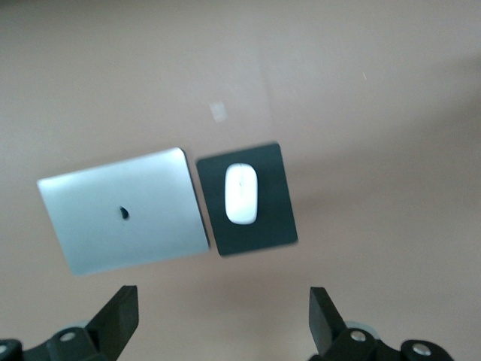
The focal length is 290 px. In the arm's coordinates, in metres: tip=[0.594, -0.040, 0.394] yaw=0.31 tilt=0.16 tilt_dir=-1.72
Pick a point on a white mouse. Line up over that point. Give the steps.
White mouse: pixel (241, 177)
Where the gripper would land: (252, 168)
Error right in the picture ≈ -0.020 m
Error up in the picture ≈ -0.016 m
Picture right, in the arm's axes = (cos(yaw), sin(yaw)) = (cos(0.31), sin(0.31)) = (0.952, 0.305)
Picture up, in the arm's axes = (-sin(yaw), cos(yaw)) = (-0.305, 0.952)
Move = error right × picture right + error up × picture up = -0.020 × (0.952, 0.305) + (-0.016) × (-0.305, 0.952) = (-0.014, -0.021) m
Goal = tip + move = (0.594, -0.040) + (-0.014, -0.021) = (0.580, -0.061) m
Length of the move = √((-0.014)² + (-0.021)²) = 0.025 m
Lined up before moving (within 0.02 m)? 0.025 ≥ 0.02, so no
